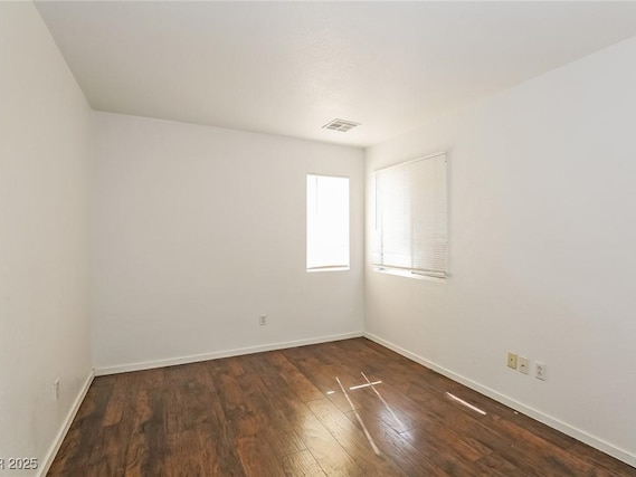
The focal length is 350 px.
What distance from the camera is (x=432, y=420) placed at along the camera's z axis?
253 cm

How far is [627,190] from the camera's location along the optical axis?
6.68 feet

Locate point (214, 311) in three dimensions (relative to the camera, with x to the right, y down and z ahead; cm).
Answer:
(-113, 79, 391)

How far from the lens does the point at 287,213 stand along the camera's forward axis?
4252mm

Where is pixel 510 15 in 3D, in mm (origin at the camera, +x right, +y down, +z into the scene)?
(1017, -1181, 1823)

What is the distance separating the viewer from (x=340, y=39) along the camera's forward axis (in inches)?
82.6

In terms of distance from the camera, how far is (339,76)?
2.59m

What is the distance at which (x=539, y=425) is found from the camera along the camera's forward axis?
2.44m

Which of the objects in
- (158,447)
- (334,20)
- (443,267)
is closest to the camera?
(334,20)

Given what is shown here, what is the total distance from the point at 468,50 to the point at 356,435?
2.61m

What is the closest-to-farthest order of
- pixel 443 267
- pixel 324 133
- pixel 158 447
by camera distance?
pixel 158 447 → pixel 443 267 → pixel 324 133

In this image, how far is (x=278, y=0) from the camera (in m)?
1.76

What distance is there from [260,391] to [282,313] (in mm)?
1240

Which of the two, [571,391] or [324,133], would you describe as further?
[324,133]

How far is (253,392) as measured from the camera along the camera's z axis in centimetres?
306

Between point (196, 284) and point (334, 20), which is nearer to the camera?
point (334, 20)

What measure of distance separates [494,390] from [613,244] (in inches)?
58.2

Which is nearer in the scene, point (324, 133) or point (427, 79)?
point (427, 79)

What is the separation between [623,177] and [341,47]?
1.89 m

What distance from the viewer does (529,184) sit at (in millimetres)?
2593

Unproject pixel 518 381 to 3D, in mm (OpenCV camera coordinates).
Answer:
(1546, 1103, 2660)

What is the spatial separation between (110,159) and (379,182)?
9.56ft

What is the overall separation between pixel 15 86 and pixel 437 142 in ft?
10.3
